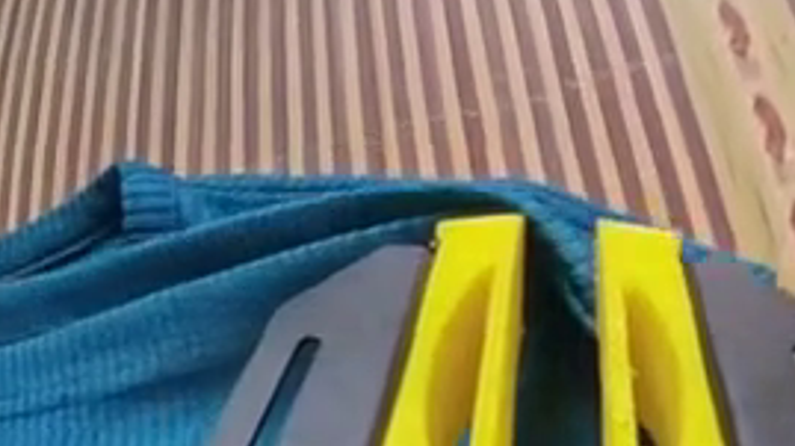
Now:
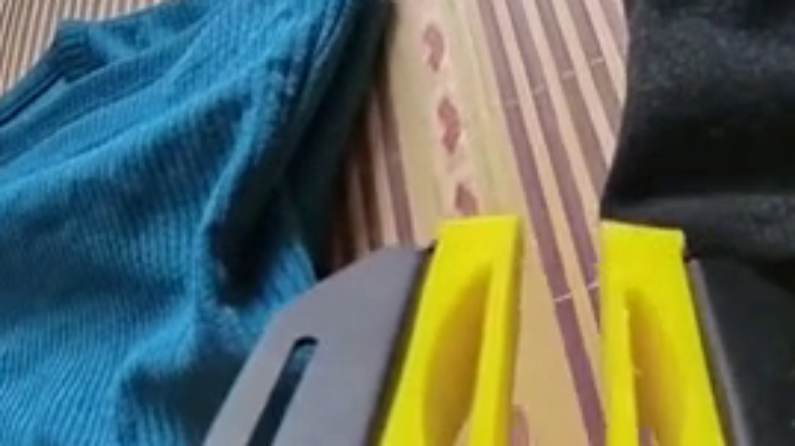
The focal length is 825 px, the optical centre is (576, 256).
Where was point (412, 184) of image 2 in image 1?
out of view
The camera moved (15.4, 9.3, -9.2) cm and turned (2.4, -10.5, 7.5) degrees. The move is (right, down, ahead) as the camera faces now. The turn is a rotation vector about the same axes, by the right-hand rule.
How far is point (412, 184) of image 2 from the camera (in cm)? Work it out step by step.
Same point in image 1: out of view, so can't triangulate
Estimated depth ≈ 25.2 cm
